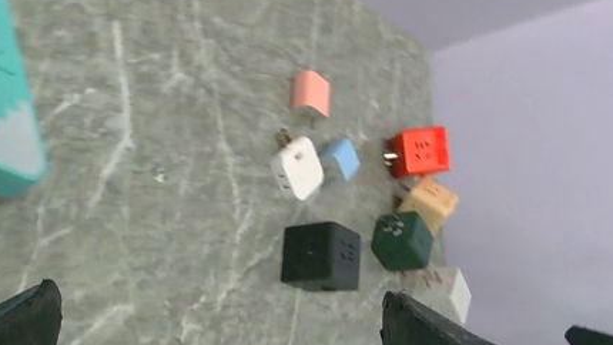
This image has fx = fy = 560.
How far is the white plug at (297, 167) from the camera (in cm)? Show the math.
Actual span: about 5.9 cm
Opposite edges: (286, 145), (311, 194)
Span in the image = sqrt((311 - 286)^2 + (194 - 145)^2) = 55 px
Depth = focal length * actual span / span in the image = 560 * 5.9 / 55 = 60.1 cm
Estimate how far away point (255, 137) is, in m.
0.562
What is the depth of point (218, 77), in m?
0.529
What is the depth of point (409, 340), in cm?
12.5
